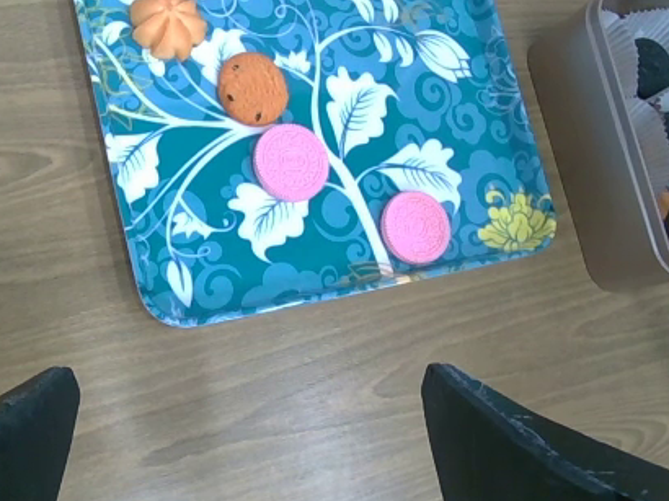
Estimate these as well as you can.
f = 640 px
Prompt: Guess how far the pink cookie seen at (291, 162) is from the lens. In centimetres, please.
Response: 36 cm

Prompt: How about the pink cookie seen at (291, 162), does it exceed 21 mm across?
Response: yes

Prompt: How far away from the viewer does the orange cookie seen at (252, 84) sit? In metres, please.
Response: 0.36 m

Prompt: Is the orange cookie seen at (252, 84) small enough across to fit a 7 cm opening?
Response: yes

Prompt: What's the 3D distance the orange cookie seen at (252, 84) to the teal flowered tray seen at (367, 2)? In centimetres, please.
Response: 10 cm

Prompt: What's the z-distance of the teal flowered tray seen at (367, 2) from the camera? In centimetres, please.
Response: 40 cm

